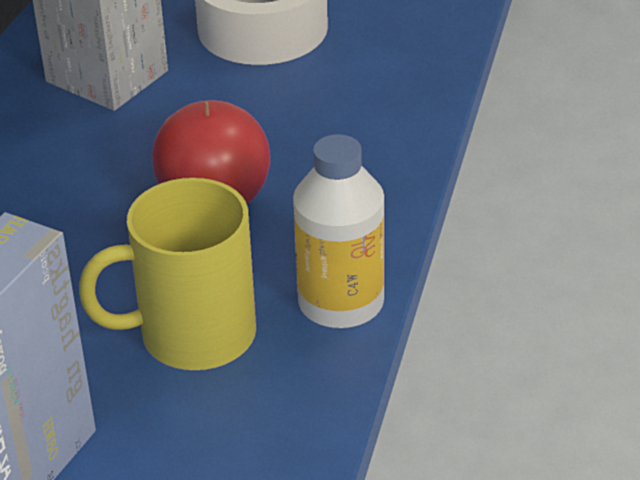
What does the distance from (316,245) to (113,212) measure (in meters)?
0.20

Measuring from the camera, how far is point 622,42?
9.289 ft

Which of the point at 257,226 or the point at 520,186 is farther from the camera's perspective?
the point at 520,186

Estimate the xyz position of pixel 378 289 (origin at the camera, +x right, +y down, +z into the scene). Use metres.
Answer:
(0.039, 0.033, 1.096)

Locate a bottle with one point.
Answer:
(339, 237)

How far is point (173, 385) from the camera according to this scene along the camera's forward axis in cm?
106.3

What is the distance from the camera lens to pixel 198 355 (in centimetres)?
106.5

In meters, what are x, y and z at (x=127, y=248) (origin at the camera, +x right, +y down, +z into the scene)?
(-0.121, 0.005, 1.036)

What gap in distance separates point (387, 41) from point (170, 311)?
406mm

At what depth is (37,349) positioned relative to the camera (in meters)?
0.94

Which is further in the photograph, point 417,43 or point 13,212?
point 417,43

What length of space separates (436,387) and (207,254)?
124.2cm

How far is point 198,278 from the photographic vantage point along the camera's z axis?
3.353ft

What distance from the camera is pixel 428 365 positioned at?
225.1cm

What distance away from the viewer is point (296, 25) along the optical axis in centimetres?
132.2

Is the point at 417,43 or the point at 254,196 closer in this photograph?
the point at 254,196

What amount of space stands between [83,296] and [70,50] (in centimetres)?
30.2

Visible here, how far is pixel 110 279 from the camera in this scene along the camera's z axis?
114.2 cm
